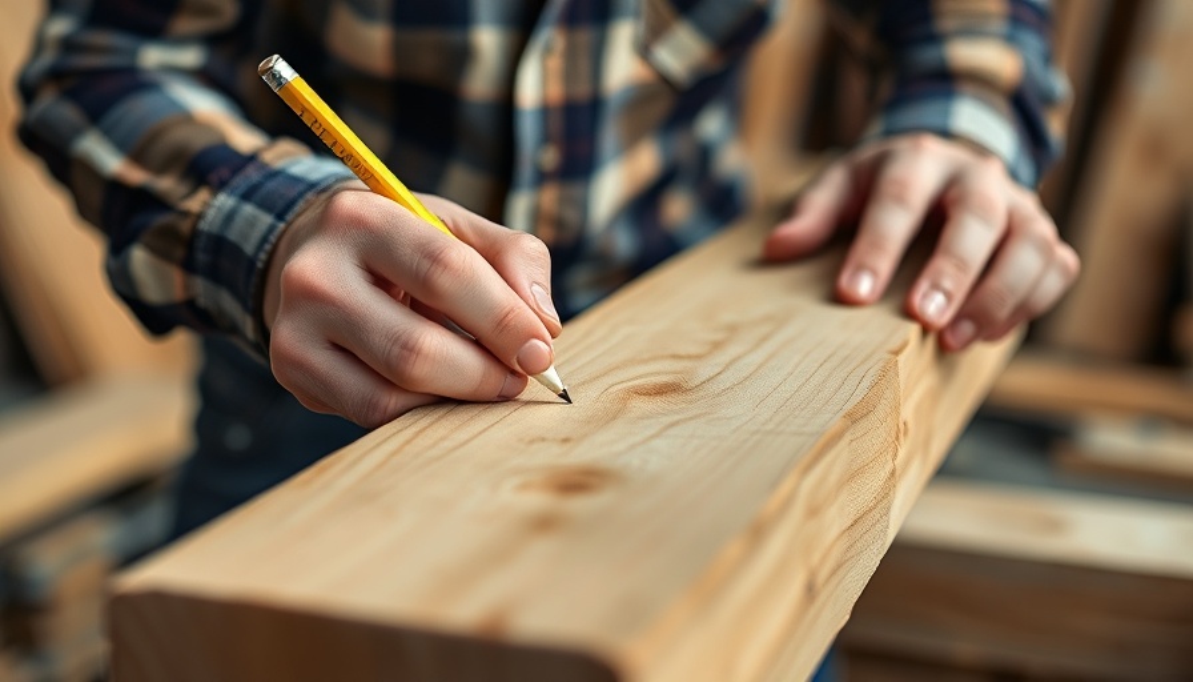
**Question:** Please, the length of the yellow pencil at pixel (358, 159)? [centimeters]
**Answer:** 15.5 centimetres

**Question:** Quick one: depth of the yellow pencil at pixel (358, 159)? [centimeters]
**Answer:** 67.5 centimetres

